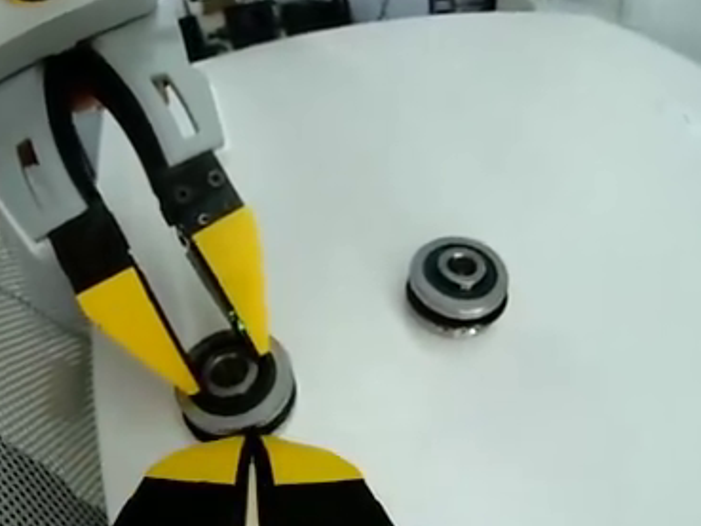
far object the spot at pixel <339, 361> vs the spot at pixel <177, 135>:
spot at pixel <339, 361>
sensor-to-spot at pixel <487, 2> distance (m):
1.73
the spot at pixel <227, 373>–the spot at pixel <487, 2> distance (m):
2.26
